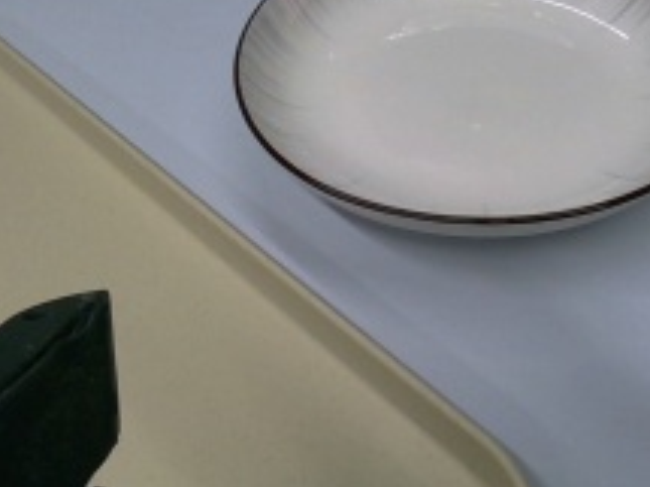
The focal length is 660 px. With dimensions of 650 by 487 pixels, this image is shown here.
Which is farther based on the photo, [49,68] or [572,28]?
[49,68]

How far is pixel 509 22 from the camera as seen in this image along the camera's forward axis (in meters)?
0.29

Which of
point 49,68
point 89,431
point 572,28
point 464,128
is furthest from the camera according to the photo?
point 49,68

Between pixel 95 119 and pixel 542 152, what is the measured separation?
174 mm

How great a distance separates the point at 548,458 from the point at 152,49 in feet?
0.81

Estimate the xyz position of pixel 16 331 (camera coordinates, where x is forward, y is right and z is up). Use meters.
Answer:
(0.076, -0.035, -0.010)

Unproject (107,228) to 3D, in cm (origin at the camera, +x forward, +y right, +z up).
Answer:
(24.3, -7.9, 0.5)

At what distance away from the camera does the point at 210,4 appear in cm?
33.3

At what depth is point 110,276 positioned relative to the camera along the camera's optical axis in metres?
0.23

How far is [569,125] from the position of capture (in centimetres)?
25.0

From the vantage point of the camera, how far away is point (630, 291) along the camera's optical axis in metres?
0.21

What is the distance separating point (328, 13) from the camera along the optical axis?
28.7 centimetres

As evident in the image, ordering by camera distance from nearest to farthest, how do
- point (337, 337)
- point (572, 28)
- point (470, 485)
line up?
1. point (470, 485)
2. point (337, 337)
3. point (572, 28)

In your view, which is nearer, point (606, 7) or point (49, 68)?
point (606, 7)

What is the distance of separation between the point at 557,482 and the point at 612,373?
0.04m

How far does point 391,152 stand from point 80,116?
0.417 feet

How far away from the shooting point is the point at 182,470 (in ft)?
0.60

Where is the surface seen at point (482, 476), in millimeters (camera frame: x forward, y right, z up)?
(169, 41, -61)

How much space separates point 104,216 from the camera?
0.808ft

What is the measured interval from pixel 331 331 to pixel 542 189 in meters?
0.10

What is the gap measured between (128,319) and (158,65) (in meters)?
0.14

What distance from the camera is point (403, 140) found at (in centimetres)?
25.5

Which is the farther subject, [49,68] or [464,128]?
[49,68]
